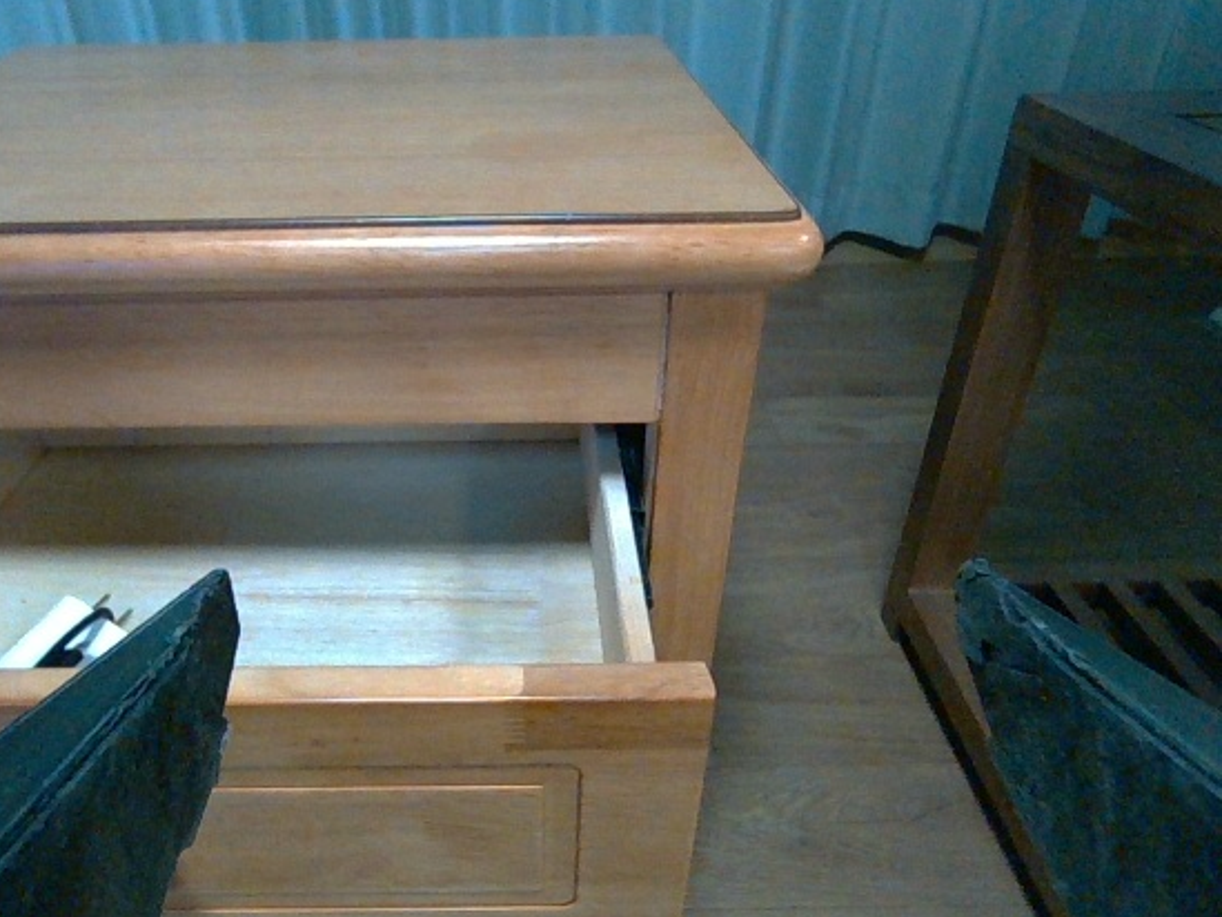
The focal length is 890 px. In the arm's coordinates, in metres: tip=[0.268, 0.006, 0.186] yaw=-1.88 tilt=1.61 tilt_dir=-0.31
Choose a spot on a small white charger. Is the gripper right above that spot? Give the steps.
Small white charger: pixel (56, 630)
Going straight down, the gripper lands at: (578, 816)
Offset right in the picture ≈ -0.209 m
Offset up in the picture ≈ 0.207 m
Picture right, in the arm's axes = (cos(yaw), sin(yaw)) = (cos(-1.88), sin(-1.88)) = (-0.304, -0.953)
Picture up, in the arm's axes = (-sin(yaw), cos(yaw)) = (0.953, -0.304)
Move = offset right × picture right + offset up × picture up = -0.209 × (-0.304, -0.953) + 0.207 × (0.953, -0.304) = (0.261, 0.136) m
New position = tip + move = (0.268, 0.006) + (0.261, 0.136) = (0.529, 0.142) m
Distance to move = √(0.261² + 0.136²) = 0.294 m
Lined up (within 0.02 m)? 0.294 ≥ 0.02, so no
